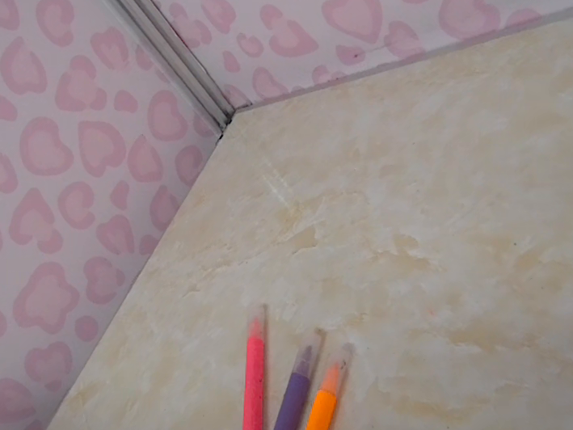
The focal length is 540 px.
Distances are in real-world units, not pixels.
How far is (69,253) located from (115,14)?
32.1 centimetres

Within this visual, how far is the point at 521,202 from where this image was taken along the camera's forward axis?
409 millimetres

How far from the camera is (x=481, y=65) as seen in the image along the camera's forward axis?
0.54 meters

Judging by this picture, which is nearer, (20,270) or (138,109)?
(20,270)

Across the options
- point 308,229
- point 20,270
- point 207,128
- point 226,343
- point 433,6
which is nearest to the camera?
point 226,343

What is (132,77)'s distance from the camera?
79.3 cm

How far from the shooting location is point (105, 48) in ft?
2.52

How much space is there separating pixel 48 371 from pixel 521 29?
658 mm

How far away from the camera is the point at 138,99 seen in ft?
2.62

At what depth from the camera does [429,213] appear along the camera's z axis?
0.45 metres

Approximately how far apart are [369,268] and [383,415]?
126 millimetres

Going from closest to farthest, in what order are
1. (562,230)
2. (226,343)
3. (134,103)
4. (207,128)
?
1. (562,230)
2. (226,343)
3. (134,103)
4. (207,128)

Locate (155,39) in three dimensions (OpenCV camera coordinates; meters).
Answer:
(-0.192, -0.232, 0.796)

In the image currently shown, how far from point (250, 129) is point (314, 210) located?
0.24 meters

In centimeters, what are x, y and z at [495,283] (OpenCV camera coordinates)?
(13.8, 4.5, 37.7)

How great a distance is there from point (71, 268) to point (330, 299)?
1.385ft

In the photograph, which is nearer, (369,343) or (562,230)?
(562,230)

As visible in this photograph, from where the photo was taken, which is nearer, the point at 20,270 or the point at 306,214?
the point at 306,214

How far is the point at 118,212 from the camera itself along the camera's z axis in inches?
30.29

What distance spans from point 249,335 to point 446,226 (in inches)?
7.25

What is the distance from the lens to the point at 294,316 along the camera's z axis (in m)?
0.47

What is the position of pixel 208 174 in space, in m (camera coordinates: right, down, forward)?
(-0.111, -0.048, 0.755)

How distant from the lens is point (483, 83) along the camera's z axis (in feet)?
1.71
